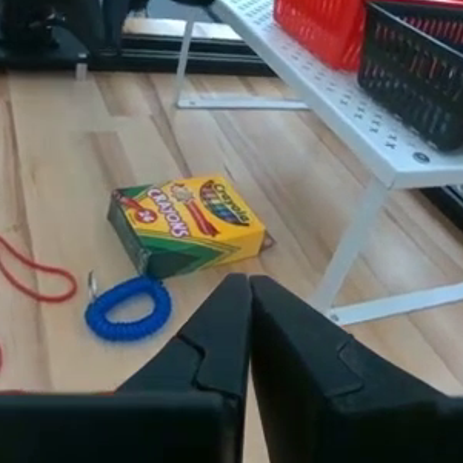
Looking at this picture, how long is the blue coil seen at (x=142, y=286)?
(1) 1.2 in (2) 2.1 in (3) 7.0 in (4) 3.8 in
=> 2
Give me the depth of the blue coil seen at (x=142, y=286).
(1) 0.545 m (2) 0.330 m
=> 2
